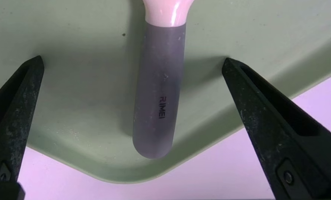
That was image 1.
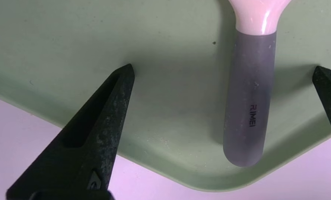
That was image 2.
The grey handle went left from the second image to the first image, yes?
yes
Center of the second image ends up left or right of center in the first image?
left
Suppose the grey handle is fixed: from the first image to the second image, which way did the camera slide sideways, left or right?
left
